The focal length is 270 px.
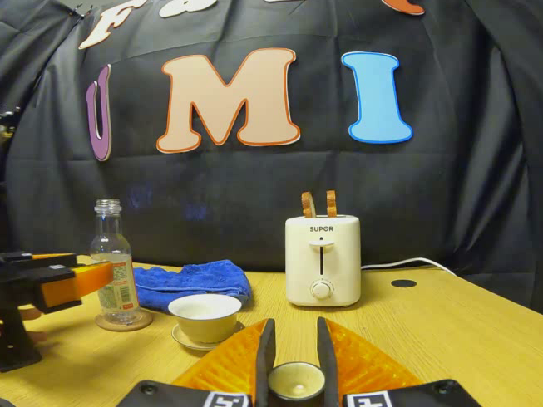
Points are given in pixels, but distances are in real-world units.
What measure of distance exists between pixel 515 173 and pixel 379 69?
0.49 meters

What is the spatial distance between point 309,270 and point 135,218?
572mm

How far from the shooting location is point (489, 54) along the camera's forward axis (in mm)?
466

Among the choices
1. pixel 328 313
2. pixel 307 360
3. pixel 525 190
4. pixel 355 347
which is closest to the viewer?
pixel 355 347

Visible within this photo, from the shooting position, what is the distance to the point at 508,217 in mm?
485

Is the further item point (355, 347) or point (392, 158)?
point (392, 158)

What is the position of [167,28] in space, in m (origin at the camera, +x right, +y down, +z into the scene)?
(-0.386, -0.690, 0.680)

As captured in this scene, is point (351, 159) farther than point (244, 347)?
Yes

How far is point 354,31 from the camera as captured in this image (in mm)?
596

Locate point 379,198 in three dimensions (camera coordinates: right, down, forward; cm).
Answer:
(26.0, -1.3, 59.9)

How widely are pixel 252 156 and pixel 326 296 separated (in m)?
0.42

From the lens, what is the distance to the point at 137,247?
745 millimetres

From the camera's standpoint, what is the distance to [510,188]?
0.48m

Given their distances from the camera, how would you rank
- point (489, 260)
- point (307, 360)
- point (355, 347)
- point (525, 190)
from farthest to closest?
point (489, 260) > point (525, 190) > point (307, 360) > point (355, 347)

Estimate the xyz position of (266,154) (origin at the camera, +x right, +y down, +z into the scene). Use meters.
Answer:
(-0.014, -0.139, 0.644)

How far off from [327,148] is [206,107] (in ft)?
1.12

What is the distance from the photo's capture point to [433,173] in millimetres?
561

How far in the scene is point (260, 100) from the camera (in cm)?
63.6

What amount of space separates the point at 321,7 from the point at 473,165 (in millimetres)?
709

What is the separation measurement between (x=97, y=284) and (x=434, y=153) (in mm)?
728

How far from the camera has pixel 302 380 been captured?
92 mm

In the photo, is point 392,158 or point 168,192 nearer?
point 392,158

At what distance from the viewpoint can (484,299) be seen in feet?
1.04
